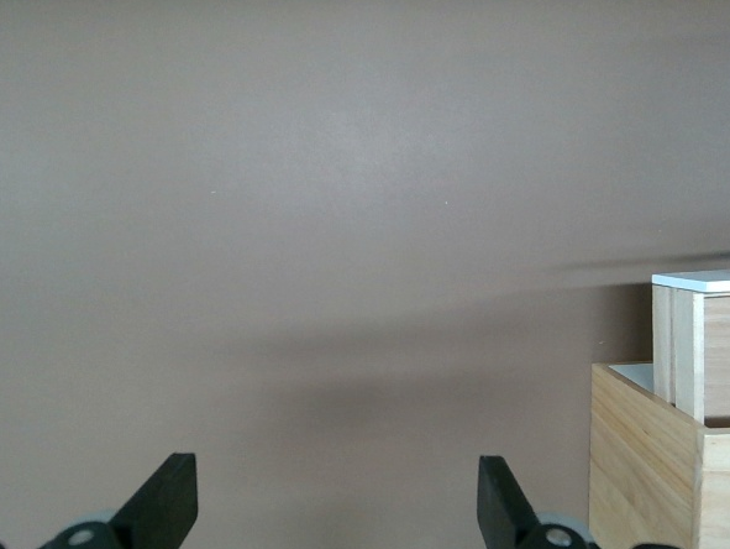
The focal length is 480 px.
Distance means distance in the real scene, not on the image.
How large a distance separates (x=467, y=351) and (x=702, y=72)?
42.0 centimetres

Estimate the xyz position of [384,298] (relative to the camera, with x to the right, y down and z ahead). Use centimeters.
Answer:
(2.4, 3.0, 58.2)

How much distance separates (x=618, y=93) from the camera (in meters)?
0.549

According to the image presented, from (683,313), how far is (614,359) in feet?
0.591

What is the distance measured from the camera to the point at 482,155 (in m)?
0.560

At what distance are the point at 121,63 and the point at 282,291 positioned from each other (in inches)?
12.51

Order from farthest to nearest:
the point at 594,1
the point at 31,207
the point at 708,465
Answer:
1. the point at 31,207
2. the point at 594,1
3. the point at 708,465

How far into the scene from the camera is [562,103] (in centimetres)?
55.1

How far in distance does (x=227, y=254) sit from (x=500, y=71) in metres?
0.382

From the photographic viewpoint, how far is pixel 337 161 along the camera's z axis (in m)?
0.562

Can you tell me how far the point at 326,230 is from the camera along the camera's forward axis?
57.2 cm

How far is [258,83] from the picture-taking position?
0.552m

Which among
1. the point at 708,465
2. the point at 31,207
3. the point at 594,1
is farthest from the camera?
the point at 31,207

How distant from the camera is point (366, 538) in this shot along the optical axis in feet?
2.031

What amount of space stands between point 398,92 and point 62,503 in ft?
2.210

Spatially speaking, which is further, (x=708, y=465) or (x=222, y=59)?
(x=222, y=59)

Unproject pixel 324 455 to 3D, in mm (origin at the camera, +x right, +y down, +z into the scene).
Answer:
(-52, 231, 606)

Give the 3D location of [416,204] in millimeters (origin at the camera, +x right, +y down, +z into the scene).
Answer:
(61, -82, 568)

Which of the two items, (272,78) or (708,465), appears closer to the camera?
(708,465)

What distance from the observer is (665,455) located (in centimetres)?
44.1

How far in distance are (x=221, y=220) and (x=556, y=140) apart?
0.404 meters

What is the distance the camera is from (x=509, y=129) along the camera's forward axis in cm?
55.6

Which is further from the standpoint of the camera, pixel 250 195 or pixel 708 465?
pixel 250 195
